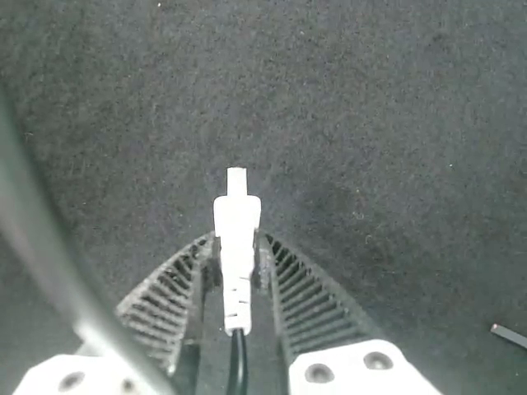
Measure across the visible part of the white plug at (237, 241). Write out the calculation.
Actual span ≈ 5.5 cm
Opposite edges: (237, 167), (237, 328)
Span in the image = 328 − 167 = 161 px
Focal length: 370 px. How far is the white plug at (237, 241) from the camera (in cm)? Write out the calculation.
Depth = focal length × actual span / span in the image = 370 × 5.5 / 161 = 12.6 cm
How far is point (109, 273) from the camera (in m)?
0.181
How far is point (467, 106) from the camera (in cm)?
19.3
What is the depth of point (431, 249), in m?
0.185
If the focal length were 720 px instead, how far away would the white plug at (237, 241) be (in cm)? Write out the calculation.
Depth = focal length × actual span / span in the image = 720 × 5.5 / 161 = 24.6 cm
